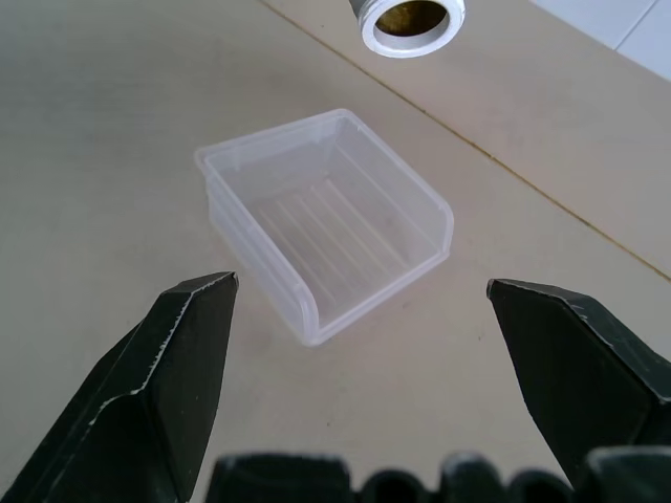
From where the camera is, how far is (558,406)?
0.245 ft

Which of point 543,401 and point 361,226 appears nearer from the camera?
point 543,401

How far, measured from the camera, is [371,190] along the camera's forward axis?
0.269m

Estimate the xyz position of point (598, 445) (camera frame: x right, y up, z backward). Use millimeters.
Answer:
(43, -32, -66)

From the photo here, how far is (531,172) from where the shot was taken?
34.5cm

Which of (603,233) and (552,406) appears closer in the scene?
(552,406)

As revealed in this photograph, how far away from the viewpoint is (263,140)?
0.218m

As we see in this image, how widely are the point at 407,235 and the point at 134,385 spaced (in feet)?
0.710

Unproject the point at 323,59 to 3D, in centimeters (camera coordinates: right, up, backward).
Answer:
(-0.7, 16.7, -36.3)

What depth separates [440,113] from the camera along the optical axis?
361 millimetres

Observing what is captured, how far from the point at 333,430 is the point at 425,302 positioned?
91mm

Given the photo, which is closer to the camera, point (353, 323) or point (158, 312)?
point (158, 312)

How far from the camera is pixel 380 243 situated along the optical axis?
255 mm

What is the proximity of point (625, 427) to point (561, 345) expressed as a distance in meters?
0.016

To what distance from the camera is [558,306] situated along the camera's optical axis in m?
0.075

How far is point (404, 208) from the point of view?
258 mm

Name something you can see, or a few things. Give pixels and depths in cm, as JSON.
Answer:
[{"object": "box", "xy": [330, 225], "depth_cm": 25.3}]
